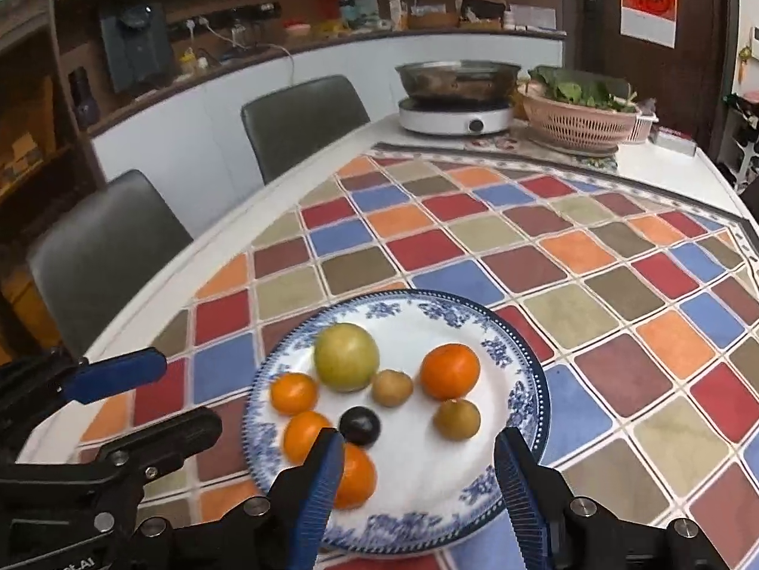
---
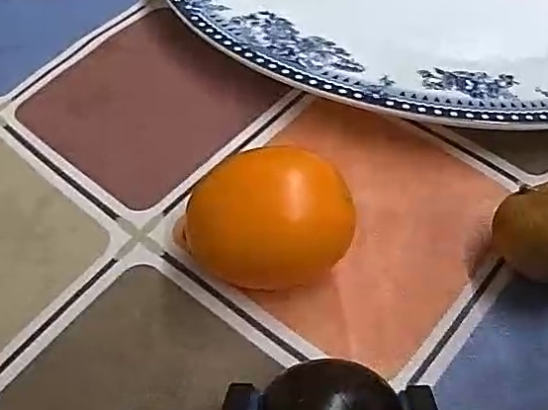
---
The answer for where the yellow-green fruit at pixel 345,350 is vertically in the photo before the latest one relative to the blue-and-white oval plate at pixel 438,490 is up.
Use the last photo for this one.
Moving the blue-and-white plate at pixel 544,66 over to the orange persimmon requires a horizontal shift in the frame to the left.
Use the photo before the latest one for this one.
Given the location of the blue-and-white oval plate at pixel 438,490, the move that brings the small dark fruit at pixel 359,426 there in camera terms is 2.0 inches to the right, 1.5 inches down and 0.5 inches back.
